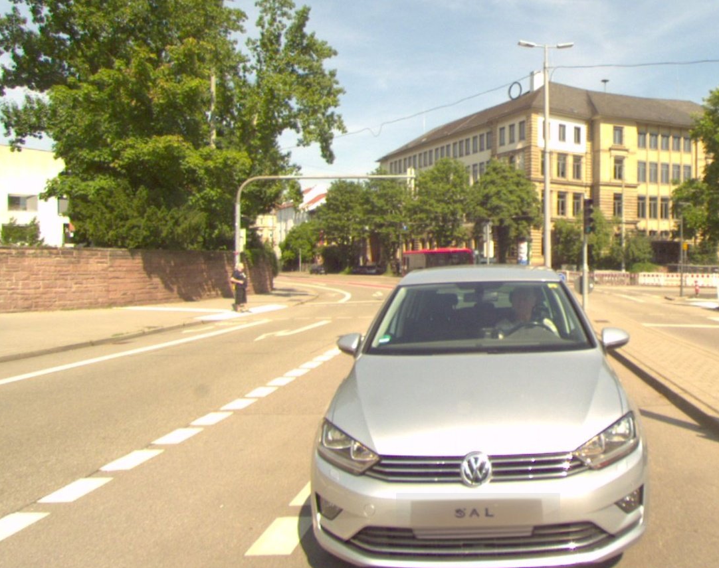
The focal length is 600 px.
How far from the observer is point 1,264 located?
75.8ft

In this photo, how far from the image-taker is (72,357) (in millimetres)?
14115

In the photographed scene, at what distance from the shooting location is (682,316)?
17920 mm

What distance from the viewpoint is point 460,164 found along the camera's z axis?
235 ft

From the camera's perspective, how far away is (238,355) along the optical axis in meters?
12.9

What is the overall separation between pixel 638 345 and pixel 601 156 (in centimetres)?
6392

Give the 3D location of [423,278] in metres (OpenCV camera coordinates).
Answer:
(6.34, -0.49, 54.46)

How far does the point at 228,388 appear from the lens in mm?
9425

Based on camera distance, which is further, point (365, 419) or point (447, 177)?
point (447, 177)

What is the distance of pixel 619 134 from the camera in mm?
70881

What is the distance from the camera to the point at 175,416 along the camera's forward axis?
25.8ft

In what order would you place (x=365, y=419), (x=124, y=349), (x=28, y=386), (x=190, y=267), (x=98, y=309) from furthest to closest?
(x=190, y=267), (x=98, y=309), (x=124, y=349), (x=28, y=386), (x=365, y=419)

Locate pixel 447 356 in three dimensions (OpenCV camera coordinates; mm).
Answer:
(782, 599, 4997)

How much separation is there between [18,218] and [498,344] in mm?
83805

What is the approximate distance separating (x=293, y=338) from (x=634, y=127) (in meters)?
66.2

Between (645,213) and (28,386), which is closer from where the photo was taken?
(28,386)

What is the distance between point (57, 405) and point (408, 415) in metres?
7.18

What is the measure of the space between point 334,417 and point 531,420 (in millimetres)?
1067

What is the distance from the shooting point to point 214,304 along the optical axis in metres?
29.0

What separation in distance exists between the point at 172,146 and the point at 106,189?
3.69m

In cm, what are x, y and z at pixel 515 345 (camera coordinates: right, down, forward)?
(127, 48, 464)

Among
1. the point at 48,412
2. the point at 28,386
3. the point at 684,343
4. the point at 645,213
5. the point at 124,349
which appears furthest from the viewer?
the point at 645,213

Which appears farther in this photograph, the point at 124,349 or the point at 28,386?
the point at 124,349
